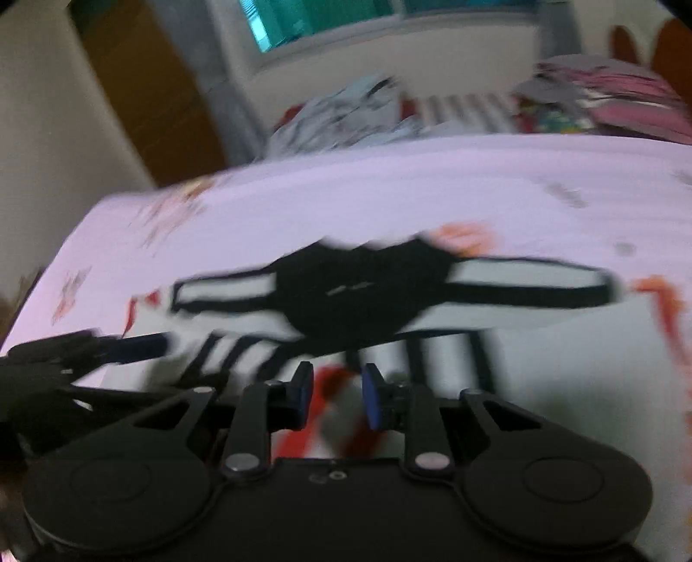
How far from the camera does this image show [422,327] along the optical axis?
0.679 feet

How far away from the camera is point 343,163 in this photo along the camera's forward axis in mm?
405

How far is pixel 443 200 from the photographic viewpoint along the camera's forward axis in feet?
0.965

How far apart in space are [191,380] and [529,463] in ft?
0.779

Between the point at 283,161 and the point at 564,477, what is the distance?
1.685 feet

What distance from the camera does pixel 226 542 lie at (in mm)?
35

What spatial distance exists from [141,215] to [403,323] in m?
0.554

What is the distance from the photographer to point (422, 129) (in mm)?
1034

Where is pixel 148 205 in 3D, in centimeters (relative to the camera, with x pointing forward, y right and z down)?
(53.8, -37.9, -17.6)

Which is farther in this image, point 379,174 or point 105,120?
point 105,120

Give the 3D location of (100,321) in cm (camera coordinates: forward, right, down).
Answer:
(33.8, -31.6, 3.6)

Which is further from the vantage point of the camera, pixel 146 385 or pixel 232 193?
pixel 232 193

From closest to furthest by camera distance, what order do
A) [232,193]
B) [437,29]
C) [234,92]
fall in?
[232,193]
[437,29]
[234,92]

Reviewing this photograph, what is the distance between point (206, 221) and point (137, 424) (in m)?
0.399

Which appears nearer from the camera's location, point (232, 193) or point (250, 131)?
point (232, 193)

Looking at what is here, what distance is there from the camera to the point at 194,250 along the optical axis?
0.371m

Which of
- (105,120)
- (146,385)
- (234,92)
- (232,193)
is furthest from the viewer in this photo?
(105,120)

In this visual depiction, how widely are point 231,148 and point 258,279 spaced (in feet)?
5.780

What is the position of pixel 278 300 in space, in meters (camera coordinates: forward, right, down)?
(0.264, -0.052, 0.004)

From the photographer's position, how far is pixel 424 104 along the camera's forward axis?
1.326 m

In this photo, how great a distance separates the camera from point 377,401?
96 mm

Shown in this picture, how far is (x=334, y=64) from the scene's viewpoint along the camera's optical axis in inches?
55.23

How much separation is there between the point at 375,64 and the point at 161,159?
167.1 centimetres
